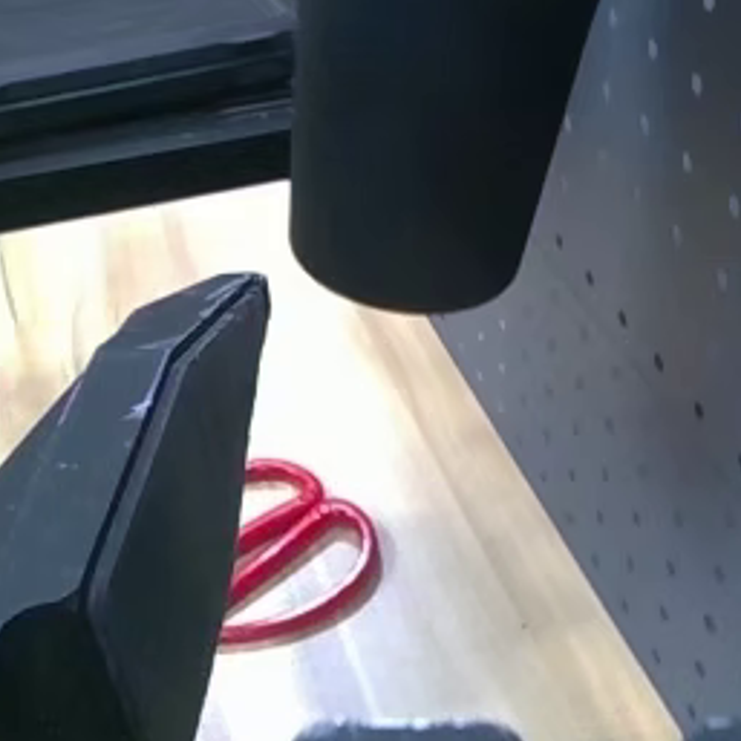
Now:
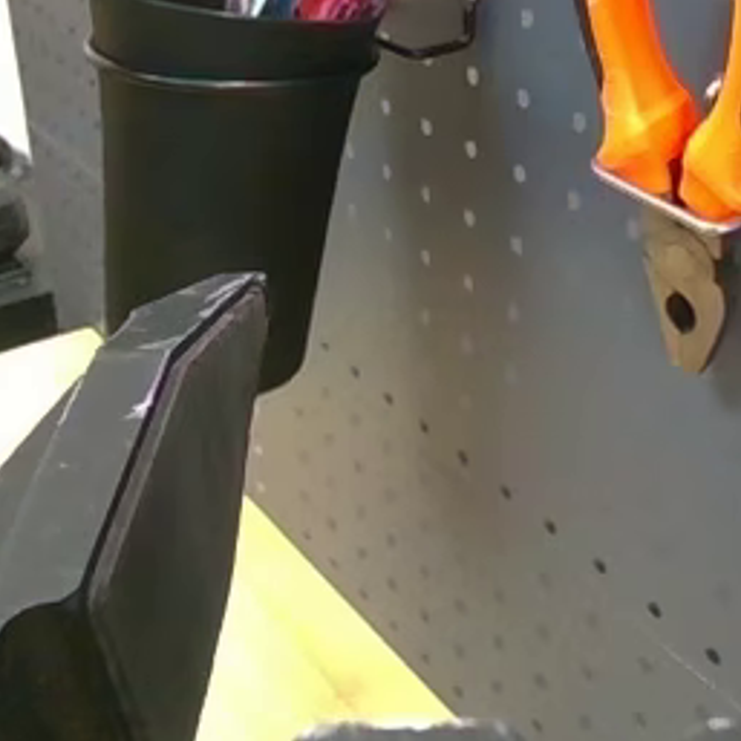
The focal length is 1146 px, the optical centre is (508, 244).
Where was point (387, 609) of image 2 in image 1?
[593, 545]
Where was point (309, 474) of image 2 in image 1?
[529, 377]
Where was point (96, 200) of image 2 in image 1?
hidden
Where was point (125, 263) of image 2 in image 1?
[312, 132]
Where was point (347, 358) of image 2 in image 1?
[582, 261]
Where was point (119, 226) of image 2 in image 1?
[309, 86]
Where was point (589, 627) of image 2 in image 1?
out of view
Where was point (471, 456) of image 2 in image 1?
[709, 411]
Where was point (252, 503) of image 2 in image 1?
[471, 390]
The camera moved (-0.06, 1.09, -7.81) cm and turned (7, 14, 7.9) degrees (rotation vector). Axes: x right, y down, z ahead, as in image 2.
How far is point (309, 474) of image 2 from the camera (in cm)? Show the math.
In image 1: (529, 377)
Lens distortion: small
Without the rotation = (529, 377) rotated by (-7, -14, -7.9) degrees = (272, 542)
Disparity in y = 542 - 474 = 68 px
Pixels from centre = 542 - 244 = 298 px
Depth = (focal length * move down - pixels from centre * move ahead) / disparity = (1146 * 1.09 - 298 * (-7.81)) / 68 = (1249.14 - (-2327.38)) / 68 = 3576.52 / 68 = 52.6 cm
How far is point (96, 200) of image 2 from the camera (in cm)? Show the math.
In image 1: hidden, so can't triangulate
Depth ≈ 67.3 cm
